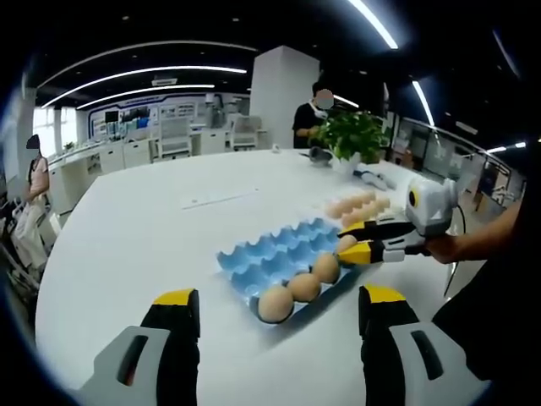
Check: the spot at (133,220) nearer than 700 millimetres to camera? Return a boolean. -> True
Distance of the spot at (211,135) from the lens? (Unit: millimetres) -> Roughly 2352 millimetres
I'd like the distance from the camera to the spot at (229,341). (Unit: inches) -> Roughly 6.5 inches
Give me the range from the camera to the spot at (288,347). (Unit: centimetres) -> Roughly 16.5 centimetres
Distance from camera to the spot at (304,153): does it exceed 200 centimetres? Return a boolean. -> False
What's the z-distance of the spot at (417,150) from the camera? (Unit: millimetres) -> Roughly 4616 millimetres
